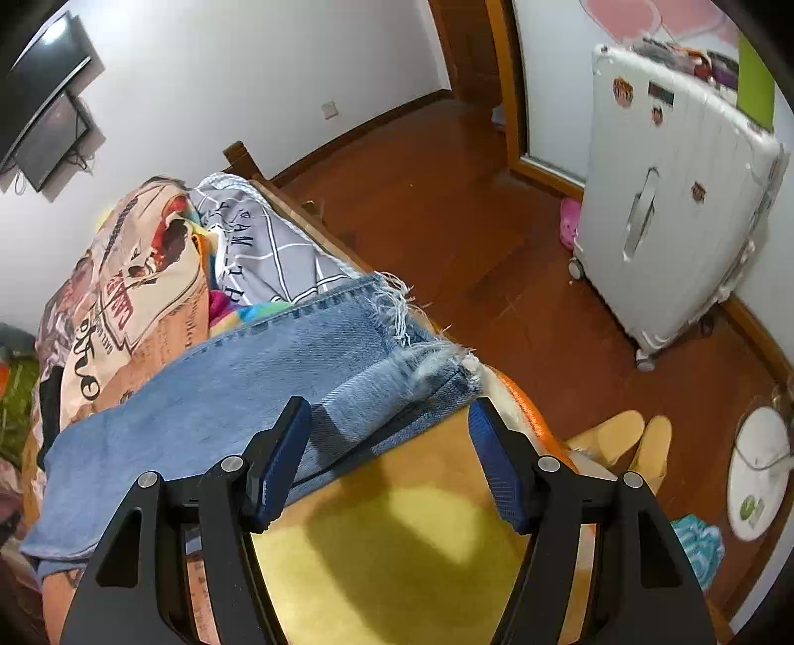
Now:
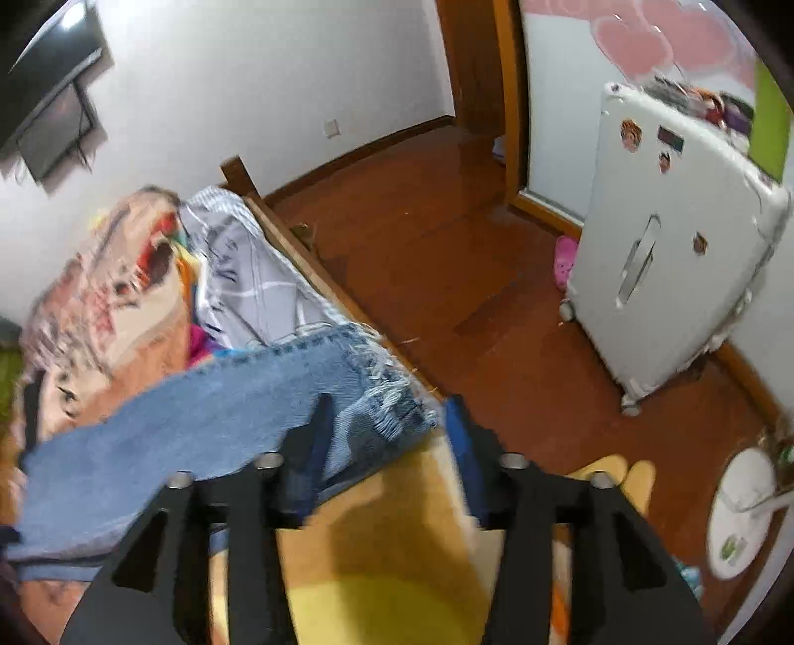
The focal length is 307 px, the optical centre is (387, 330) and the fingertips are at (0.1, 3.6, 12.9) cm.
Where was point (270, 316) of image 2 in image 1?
[289, 275]
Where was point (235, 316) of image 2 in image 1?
[255, 277]
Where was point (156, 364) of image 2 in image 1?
[179, 329]
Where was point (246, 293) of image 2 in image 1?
[264, 256]
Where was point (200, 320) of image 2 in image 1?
[220, 285]
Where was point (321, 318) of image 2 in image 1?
[340, 273]
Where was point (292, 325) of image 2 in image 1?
[313, 280]
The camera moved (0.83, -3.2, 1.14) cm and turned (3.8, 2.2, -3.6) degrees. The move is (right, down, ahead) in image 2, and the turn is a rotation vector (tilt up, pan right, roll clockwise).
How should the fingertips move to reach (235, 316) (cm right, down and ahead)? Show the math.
Match in image 1: (255, 277)
Lens distortion: too large to triangulate
Depth by eye: about 29.1 cm
Right of the camera: about -15.7 cm
Down from the camera: about -1.4 cm
From the fingertips = (right, down, depth) - fingertips = (-15.7, -1.4, 29.1) - (0.1, 3.6, 12.9) = (-15.8, -5.0, 16.2) cm
Would the fingertips close on that exact spot? no
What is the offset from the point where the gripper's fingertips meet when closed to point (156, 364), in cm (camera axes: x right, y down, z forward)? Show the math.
Match in image 1: (179, 329)
Lens distortion: too large to triangulate
Depth by eye: about 24.3 cm
Right of the camera: about -23.2 cm
Down from the camera: about 3.5 cm
From the fingertips = (right, down, depth) - fingertips = (-23.2, 3.5, 24.3) - (0.1, 3.6, 12.9) = (-23.3, -0.1, 11.4) cm
Would the fingertips close on that exact spot? no
